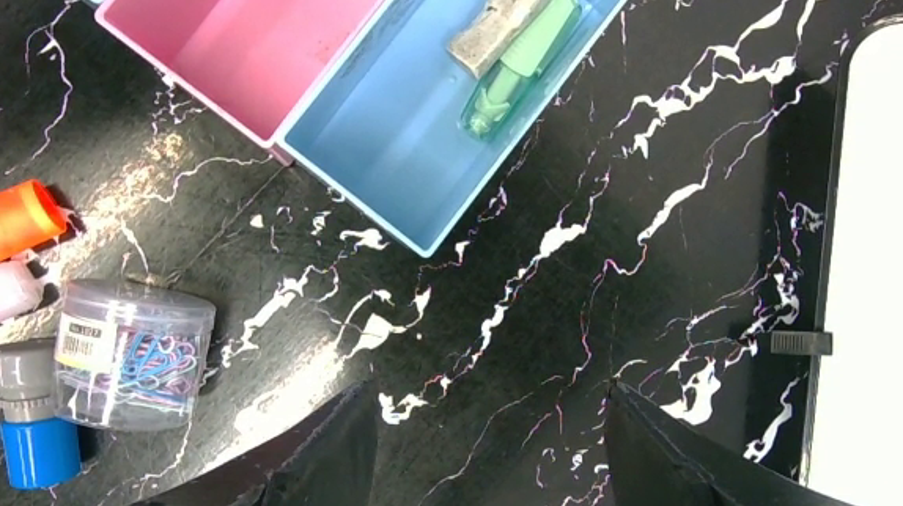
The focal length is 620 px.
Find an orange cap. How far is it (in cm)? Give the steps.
Location: (19, 217)
Endpoints: (3, 191), (29, 247)
Apparent size = sqrt((29 - 3)^2 + (247 - 191)^2) = 62 px
Actual size: about 2.6 cm
Depth = focal length * actual size / apparent size = 620 * 2.6 / 62 = 26.0 cm
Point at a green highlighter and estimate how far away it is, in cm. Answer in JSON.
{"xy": [521, 68], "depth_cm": 30.3}
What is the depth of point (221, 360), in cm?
30.7
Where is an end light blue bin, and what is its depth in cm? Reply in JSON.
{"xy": [400, 145], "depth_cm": 30.9}
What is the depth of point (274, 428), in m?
0.315
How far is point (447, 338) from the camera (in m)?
0.328
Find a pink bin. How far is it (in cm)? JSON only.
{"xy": [252, 3], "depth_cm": 28.9}
